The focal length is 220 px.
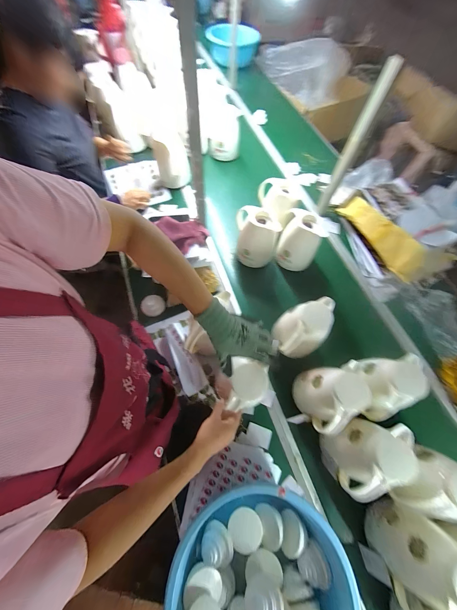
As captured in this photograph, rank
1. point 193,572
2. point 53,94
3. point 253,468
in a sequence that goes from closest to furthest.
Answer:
point 193,572 < point 253,468 < point 53,94

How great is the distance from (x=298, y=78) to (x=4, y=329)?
7.343 ft

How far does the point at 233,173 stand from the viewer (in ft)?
3.969

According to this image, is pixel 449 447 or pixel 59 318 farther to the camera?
pixel 449 447

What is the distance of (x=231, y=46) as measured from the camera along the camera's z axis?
5.140ft

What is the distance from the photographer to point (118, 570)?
0.755 metres

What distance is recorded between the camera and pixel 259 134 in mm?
1302

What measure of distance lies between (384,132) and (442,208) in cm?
108.9

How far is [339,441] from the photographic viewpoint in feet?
1.804

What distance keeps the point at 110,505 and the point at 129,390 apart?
0.197 m

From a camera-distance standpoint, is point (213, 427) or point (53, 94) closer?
point (213, 427)

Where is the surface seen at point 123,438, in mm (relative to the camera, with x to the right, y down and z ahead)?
(-165, 209, 340)

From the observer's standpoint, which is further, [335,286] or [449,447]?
[335,286]

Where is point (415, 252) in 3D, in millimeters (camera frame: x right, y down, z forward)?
(644, -179, 769)

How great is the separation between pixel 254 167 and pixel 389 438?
1225mm

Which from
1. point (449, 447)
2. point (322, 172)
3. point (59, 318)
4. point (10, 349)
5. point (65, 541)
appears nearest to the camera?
point (10, 349)

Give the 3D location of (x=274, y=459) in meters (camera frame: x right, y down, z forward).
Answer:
(0.132, 0.443, 0.628)

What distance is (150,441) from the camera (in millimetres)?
499

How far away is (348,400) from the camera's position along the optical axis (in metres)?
0.513

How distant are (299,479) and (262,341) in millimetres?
461

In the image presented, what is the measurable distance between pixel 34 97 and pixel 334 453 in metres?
1.475

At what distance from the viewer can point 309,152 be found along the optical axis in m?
1.285

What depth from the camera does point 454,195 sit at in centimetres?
136.3
